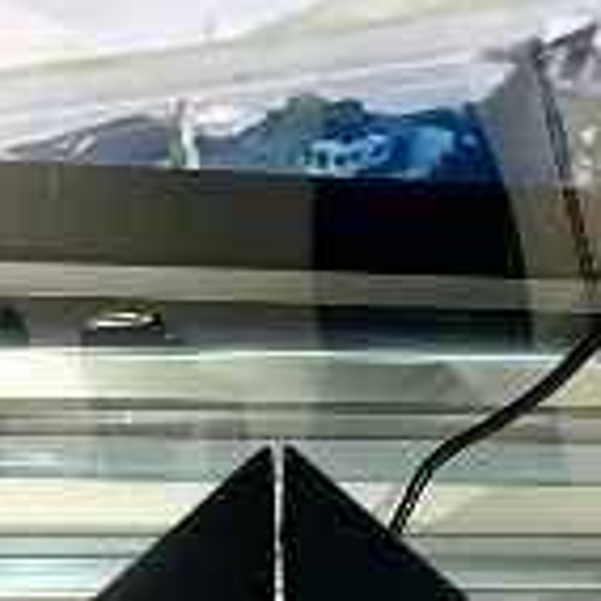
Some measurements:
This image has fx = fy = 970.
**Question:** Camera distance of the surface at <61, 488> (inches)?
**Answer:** 18.2

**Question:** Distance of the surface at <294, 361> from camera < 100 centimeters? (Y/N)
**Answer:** Y

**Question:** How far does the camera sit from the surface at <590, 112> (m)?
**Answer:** 0.241

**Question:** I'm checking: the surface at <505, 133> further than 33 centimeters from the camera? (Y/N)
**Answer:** N

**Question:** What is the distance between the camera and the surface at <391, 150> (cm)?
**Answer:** 24.6

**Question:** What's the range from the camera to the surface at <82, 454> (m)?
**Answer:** 0.456

